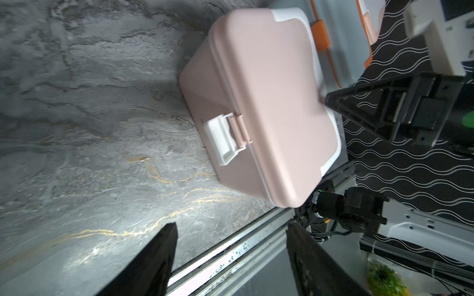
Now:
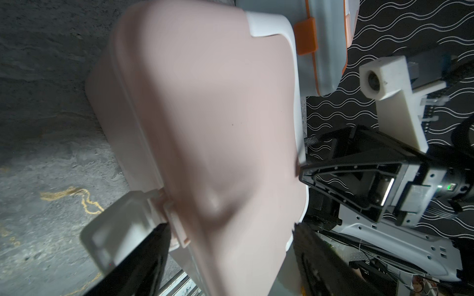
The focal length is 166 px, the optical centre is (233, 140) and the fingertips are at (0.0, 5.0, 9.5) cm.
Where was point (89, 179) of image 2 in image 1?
[152, 152]
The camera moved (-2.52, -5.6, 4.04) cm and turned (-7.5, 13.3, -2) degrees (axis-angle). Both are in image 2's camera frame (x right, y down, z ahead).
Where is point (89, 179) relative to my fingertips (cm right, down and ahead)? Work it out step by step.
Same point in image 1: (152, 152)
Lens distortion: small
Corrected for the turn = (152, 152) rotated by (7.5, -13.3, 2) degrees = (97, 126)
Shift in y = 126 - 179 = -53 px
Pixels from centre = 126 - 140 = -14 px
Depth = (focal length × move down - pixels from centre × move ahead) / shift = (166 × (-5.6) - (-14) × 4.04) / (-53) = (-929.6 - (-56.56)) / (-53) = -873.04 / (-53) = 16.5 cm
Right of the camera ≈ -14.3 cm
Down from the camera ≈ 3.7 cm
Offset = (right, down, depth) - fingertips = (-14.3, 3.7, 16.5) - (0.0, 5.0, 9.5) = (-14.3, -1.3, 7.0) cm
Would the fingertips close on that exact spot? no
